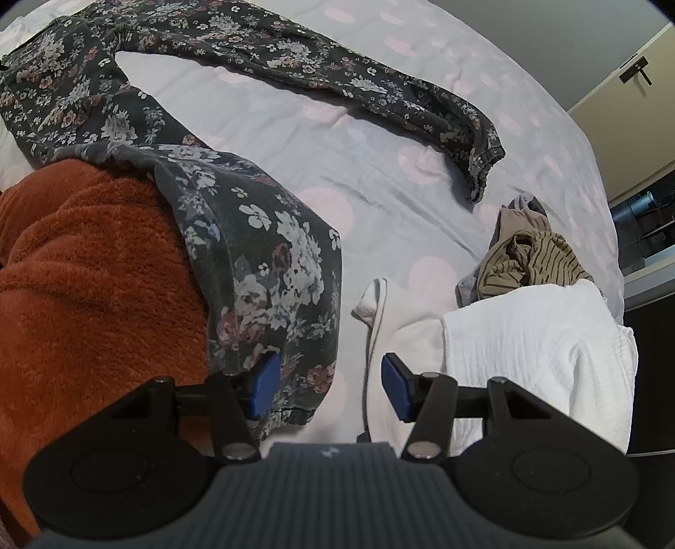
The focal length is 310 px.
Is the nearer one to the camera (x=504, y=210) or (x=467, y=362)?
(x=467, y=362)

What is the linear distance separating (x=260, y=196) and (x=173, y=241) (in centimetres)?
6.0

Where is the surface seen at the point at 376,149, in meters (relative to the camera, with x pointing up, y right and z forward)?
(0.188, 0.057, 0.398)

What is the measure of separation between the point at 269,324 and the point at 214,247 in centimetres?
5.5

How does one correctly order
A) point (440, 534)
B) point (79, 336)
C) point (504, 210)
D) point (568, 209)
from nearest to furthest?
point (440, 534), point (79, 336), point (504, 210), point (568, 209)

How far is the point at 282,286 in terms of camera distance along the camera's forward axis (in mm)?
173

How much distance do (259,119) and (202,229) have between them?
0.30 meters

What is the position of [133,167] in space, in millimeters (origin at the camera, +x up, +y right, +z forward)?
(67, -112, 140)

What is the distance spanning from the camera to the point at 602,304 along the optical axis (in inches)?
12.46

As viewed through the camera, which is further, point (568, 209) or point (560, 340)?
point (568, 209)

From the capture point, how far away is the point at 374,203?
36.9 cm

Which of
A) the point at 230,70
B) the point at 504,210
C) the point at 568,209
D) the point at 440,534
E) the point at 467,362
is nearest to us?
the point at 440,534

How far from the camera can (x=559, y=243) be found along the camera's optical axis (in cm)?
37.7

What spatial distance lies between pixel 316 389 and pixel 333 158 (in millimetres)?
273

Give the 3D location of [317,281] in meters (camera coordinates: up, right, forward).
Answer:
(0.003, -0.010, 0.198)

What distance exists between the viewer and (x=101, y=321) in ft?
0.40

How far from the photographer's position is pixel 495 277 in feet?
1.14

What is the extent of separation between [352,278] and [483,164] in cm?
23.7

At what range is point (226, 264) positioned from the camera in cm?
14.1

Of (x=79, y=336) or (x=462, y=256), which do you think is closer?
(x=79, y=336)

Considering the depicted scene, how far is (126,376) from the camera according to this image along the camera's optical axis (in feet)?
0.42

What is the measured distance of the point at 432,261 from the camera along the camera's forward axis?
1.224 ft

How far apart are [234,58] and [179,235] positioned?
1.305 ft
